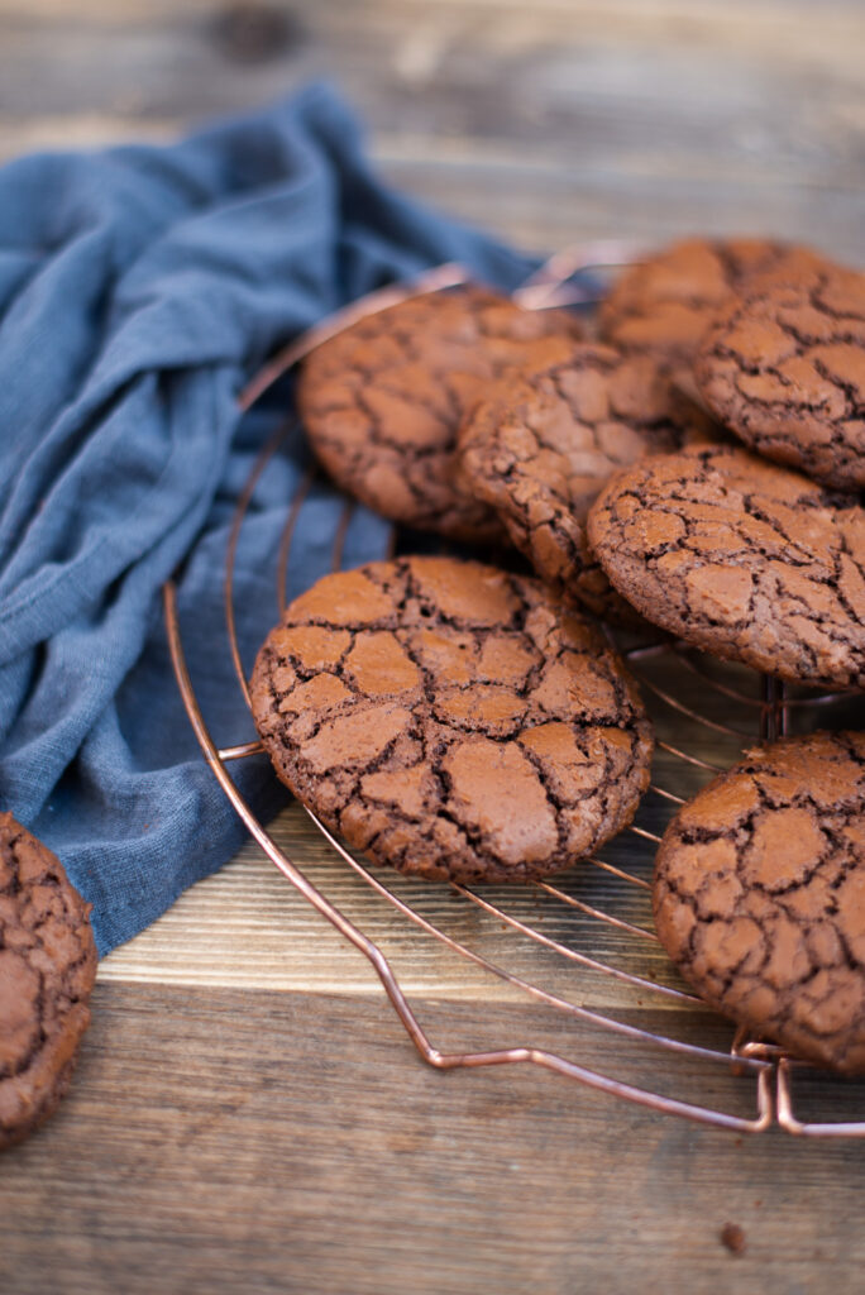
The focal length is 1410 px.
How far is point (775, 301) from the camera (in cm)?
32.7
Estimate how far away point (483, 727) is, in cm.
28.6
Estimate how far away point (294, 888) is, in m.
0.303
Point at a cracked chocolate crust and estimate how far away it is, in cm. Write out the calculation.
Pixel: (453, 721)
Edges: (263, 651), (644, 788)
Span in the image = sqrt((644 - 263)**2 + (788 - 651)**2) = 405 px
Real span ~ 8.3 cm
Depth = focal length * real span / span in the image = 1410 * 8.3 / 405 = 28.9 cm
